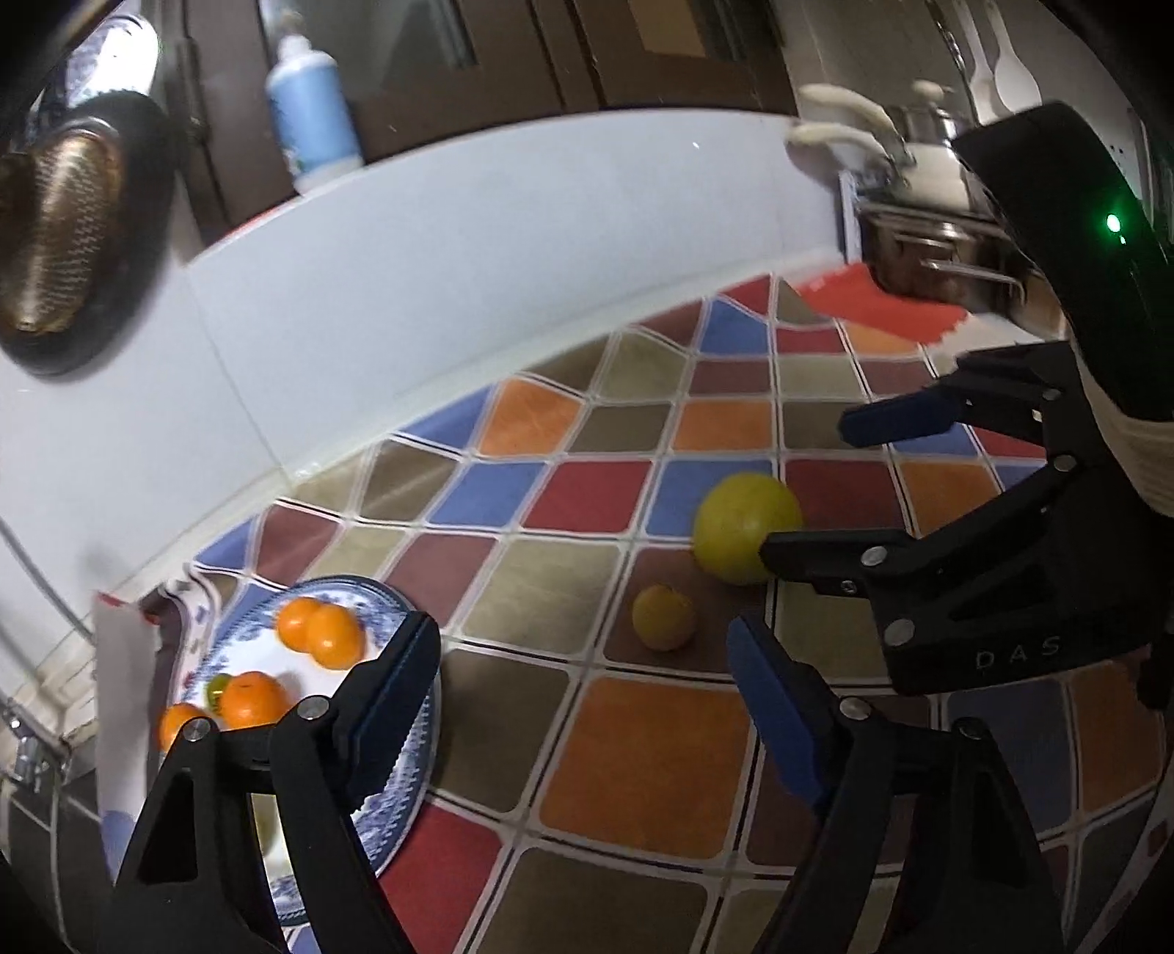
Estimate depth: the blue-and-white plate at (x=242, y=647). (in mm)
Estimated at 229 millimeters.
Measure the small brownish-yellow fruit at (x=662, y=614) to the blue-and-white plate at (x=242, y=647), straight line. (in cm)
Roughly 27.3 centimeters.
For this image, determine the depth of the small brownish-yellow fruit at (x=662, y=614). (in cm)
Maybe 17.4 centimeters.
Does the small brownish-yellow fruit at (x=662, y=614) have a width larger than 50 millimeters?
No
